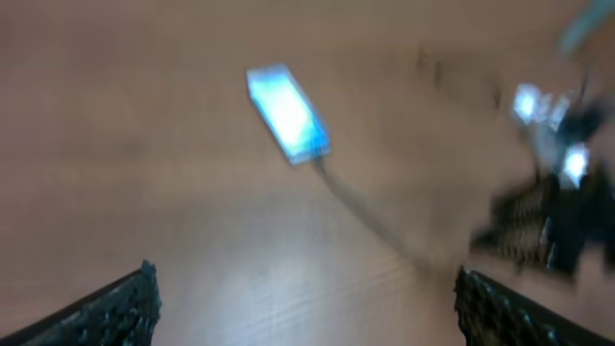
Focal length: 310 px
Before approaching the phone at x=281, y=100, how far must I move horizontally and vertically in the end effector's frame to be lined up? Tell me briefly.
It's 44 millimeters to the left and 43 millimeters down.
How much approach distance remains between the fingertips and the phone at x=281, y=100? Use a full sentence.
For the fingertips to be even with the phone at x=281, y=100, the arm must advance 430 millimeters.
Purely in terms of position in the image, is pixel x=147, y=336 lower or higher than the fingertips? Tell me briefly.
In the image, pixel x=147, y=336 appears lower than the fingertips.
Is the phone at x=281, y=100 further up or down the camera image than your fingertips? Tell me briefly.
In the camera image, the phone at x=281, y=100 appears further up.
